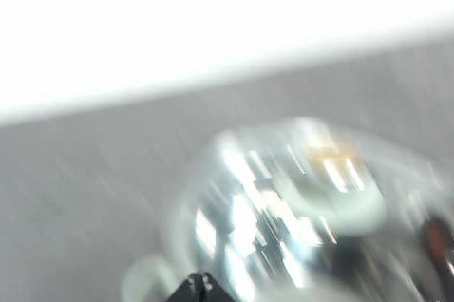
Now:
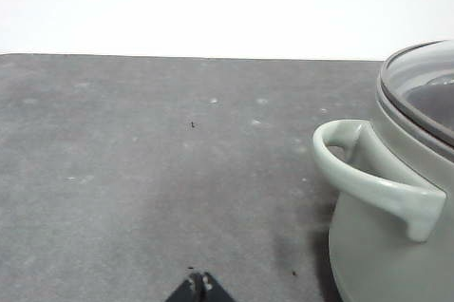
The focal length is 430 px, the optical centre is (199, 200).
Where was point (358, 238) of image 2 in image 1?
out of view
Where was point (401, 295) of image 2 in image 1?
out of view
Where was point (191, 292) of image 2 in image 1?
on the gripper
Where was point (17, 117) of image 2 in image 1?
out of view
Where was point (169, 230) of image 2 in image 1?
out of view
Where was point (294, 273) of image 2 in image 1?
out of view
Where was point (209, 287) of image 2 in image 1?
on the gripper
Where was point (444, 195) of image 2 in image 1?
out of view
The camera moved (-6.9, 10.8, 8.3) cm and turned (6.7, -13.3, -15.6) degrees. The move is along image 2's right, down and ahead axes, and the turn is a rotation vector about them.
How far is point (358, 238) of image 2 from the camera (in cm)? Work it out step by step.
Match in image 1: out of view, so can't triangulate
Depth ≈ 22.6 cm
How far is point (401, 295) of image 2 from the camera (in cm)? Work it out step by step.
Match in image 1: out of view, so can't triangulate
Depth ≈ 20.3 cm
